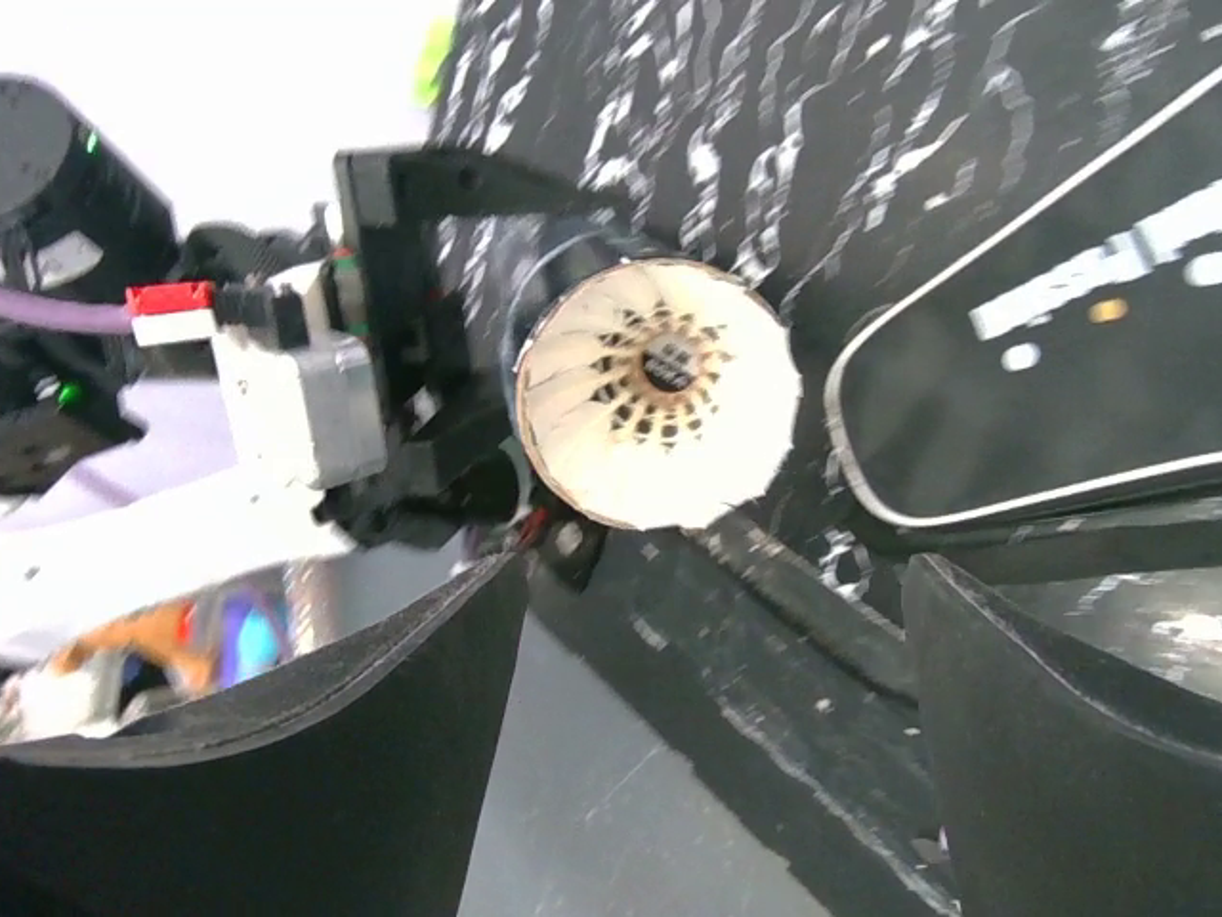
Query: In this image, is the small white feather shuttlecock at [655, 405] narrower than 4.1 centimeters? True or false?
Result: False.
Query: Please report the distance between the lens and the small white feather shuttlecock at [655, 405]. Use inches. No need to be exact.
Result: About 8 inches from the camera.
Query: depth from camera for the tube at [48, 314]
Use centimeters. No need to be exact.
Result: I'd say 25 centimeters.
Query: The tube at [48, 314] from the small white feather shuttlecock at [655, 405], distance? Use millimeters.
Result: Roughly 200 millimeters.
